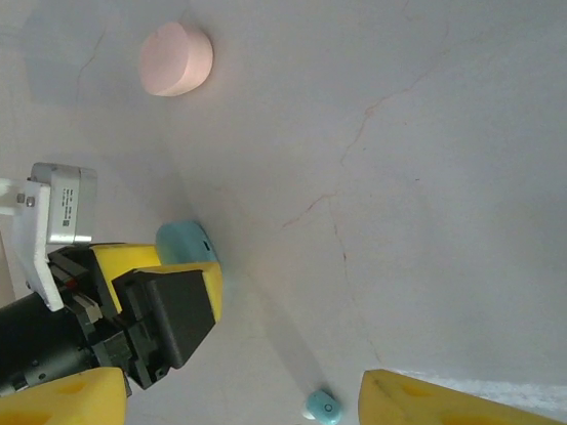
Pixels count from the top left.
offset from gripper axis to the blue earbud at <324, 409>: right by 49 mm and down by 121 mm
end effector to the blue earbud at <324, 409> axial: 99 mm
